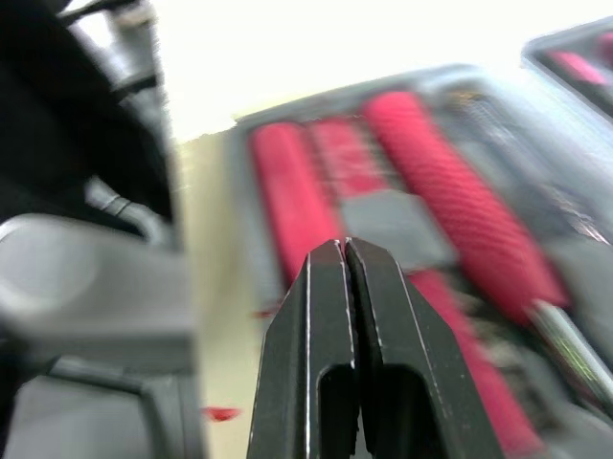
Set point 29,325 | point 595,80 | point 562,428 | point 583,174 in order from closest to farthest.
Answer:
1. point 562,428
2. point 583,174
3. point 595,80
4. point 29,325

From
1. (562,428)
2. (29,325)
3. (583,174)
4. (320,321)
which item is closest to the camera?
(320,321)

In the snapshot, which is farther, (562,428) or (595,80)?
(595,80)

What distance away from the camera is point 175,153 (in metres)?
0.190

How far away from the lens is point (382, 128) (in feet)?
0.479

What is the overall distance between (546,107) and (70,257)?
27.7cm

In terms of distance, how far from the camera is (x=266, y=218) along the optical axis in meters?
0.133

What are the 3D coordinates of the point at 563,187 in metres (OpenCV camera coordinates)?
(0.084, -0.015, 0.121)

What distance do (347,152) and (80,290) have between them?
20.3 cm

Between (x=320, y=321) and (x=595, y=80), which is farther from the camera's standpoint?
(x=595, y=80)

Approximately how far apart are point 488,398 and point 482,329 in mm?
19

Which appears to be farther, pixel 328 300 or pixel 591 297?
pixel 591 297

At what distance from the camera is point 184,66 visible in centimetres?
24.3

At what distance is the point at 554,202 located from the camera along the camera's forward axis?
12.0cm

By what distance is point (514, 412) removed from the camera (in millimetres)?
87

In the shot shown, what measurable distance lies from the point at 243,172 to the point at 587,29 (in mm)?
166

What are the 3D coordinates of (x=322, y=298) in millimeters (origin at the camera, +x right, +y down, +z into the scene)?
(3, 12, 67)

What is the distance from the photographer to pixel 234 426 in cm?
10.6

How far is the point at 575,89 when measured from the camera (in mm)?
144

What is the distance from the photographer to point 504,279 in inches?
4.06

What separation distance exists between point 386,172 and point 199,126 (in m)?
0.111

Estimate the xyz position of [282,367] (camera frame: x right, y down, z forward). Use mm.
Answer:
(-4, 21, 58)

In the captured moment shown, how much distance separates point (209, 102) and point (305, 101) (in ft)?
0.233
